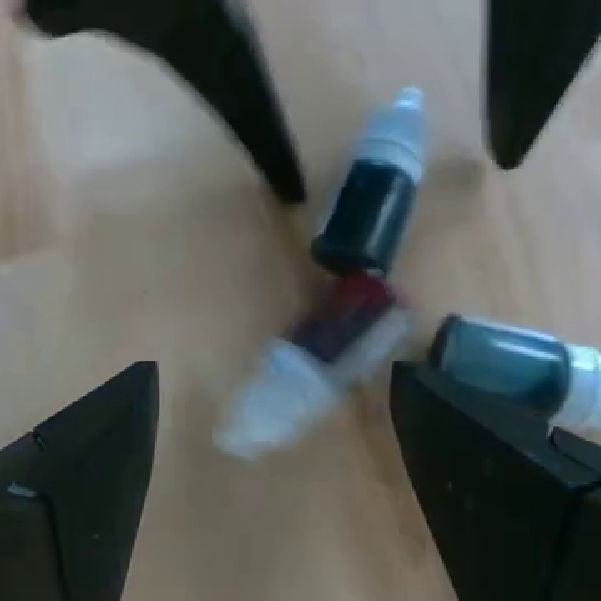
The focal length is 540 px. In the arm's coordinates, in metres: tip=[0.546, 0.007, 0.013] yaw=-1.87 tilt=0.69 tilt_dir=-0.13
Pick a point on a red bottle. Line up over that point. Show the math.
Red bottle: at (331, 341)
Where the gripper would land: (290, 393)
Gap right in the picture ≈ 0.008 m
Gap up in the picture ≈ 0.010 m
Picture right, in the arm's axes = (cos(yaw), sin(yaw)) = (cos(-1.87), sin(-1.87)) = (-0.295, -0.956)
Picture up, in the arm's axes = (-sin(yaw), cos(yaw)) = (0.956, -0.295)
Move = gap right · picture right + gap up · picture up = 0.008 · (-0.295, -0.956) + 0.010 · (0.956, -0.295) = (0.007, -0.011) m
Goal = tip + move = (0.546, 0.007) + (0.007, -0.011) = (0.553, -0.004) m
Length of the move = √(0.007² + (-0.011)²) = 0.013 m
Lined up before moving (within 0.02 m)? 0.013 < 0.02, so yes
